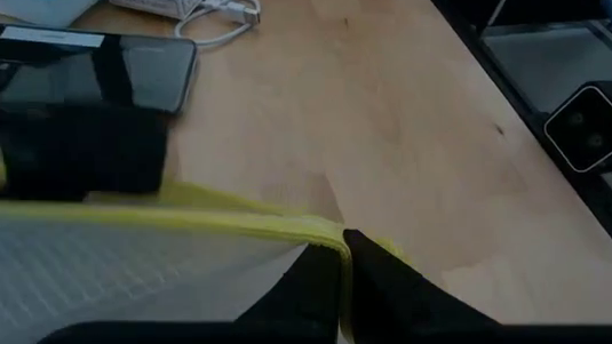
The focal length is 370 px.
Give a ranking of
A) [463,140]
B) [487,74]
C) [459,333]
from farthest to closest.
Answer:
[487,74] > [463,140] > [459,333]

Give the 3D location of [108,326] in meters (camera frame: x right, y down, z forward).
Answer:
(-0.019, 0.015, 0.035)

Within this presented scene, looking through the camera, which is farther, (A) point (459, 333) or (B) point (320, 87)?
(B) point (320, 87)

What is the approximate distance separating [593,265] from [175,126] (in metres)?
0.268

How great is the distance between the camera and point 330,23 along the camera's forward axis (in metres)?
0.321

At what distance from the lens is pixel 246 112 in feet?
0.830

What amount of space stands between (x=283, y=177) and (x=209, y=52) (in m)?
0.126

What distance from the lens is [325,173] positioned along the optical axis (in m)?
0.231

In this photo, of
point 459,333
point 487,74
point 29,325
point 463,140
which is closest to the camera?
point 459,333

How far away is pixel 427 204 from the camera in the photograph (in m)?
0.227

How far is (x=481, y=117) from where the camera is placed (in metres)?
0.276

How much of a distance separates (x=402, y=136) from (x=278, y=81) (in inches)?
3.84

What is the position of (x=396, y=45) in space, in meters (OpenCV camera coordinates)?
(0.076, -0.107, 0.314)

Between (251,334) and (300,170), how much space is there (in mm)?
197

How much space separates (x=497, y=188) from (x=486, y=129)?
0.051 m

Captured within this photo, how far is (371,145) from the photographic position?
248 millimetres

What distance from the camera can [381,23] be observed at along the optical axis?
33.0cm

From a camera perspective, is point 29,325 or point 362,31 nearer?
point 29,325

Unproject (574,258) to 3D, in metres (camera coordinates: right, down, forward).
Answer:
(0.159, 0.051, 0.216)

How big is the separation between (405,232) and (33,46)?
0.281 meters

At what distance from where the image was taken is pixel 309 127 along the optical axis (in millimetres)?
252

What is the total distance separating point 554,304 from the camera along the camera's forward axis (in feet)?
0.650

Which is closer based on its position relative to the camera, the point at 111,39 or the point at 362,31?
the point at 111,39
